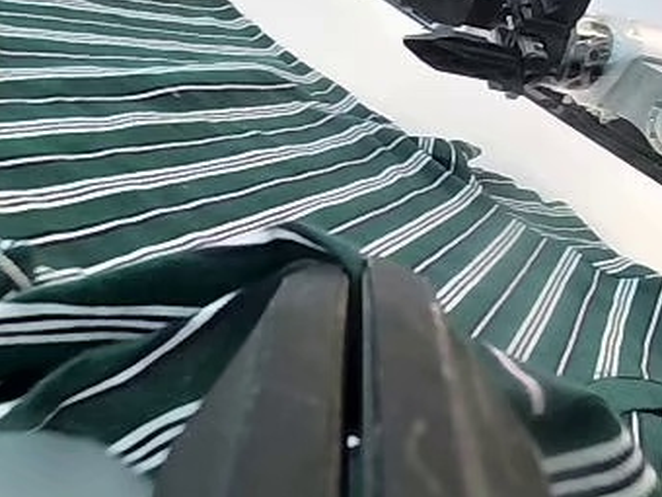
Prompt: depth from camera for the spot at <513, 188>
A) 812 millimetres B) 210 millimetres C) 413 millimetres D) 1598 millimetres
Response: C) 413 millimetres

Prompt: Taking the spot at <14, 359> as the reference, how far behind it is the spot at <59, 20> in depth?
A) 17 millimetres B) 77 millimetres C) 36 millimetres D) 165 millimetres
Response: D) 165 millimetres

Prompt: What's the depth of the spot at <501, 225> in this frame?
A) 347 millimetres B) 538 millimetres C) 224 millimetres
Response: A) 347 millimetres

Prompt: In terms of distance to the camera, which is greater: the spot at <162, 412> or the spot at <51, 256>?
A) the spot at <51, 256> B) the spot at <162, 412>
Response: A) the spot at <51, 256>

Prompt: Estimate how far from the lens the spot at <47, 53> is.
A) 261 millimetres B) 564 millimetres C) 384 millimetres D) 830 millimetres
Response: A) 261 millimetres

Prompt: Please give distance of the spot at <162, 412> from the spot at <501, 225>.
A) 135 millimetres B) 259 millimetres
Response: B) 259 millimetres

